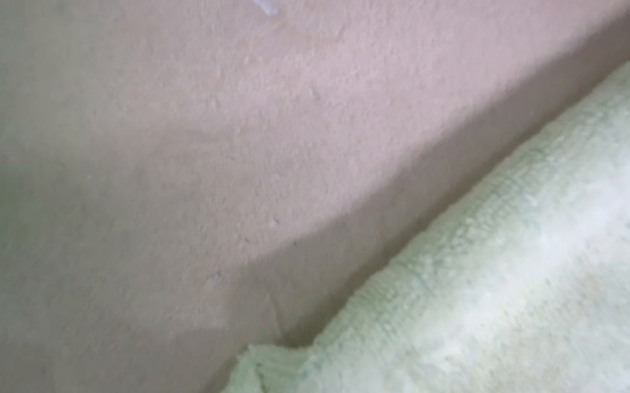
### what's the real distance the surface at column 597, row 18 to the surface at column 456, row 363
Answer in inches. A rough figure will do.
3

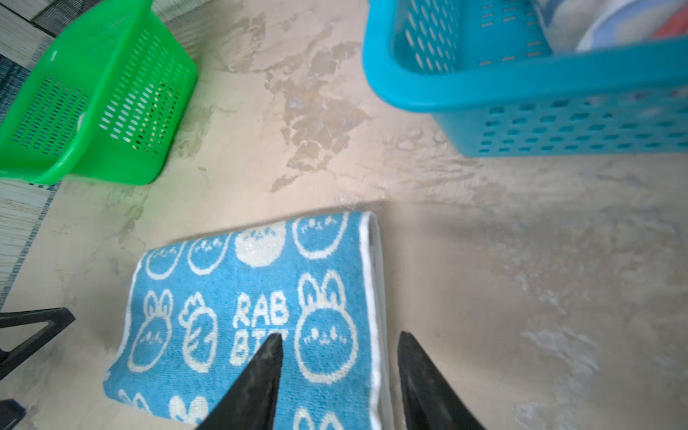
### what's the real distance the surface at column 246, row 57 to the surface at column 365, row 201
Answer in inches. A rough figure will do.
11

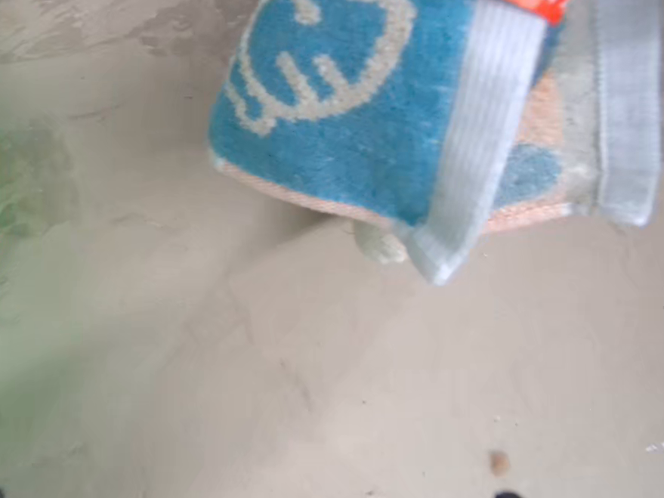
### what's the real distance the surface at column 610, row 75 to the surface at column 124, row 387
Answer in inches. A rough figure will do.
9

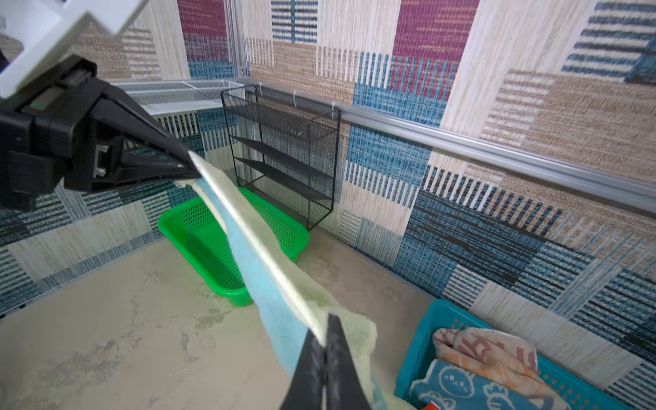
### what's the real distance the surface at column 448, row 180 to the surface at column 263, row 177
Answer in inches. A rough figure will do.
25

